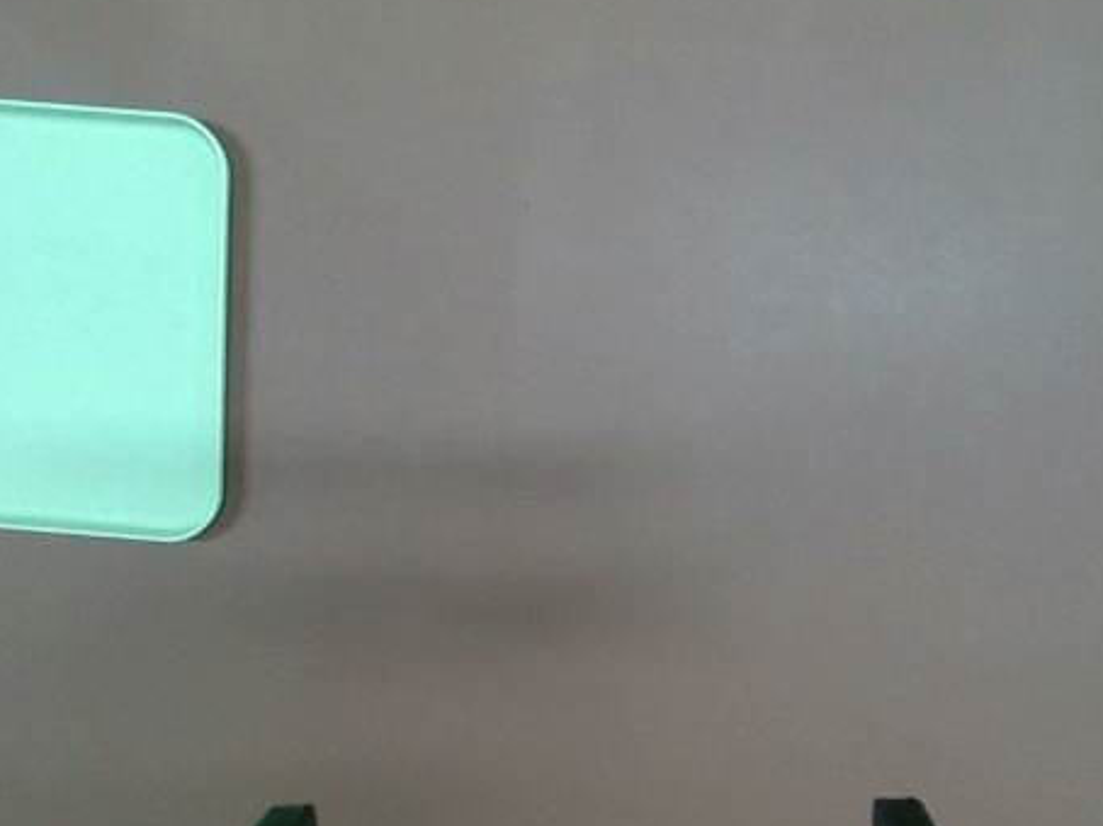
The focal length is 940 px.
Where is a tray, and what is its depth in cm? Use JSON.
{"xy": [52, 236], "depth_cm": 58.4}
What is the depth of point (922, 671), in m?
0.609
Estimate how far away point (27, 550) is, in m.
0.615
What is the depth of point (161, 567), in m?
0.614
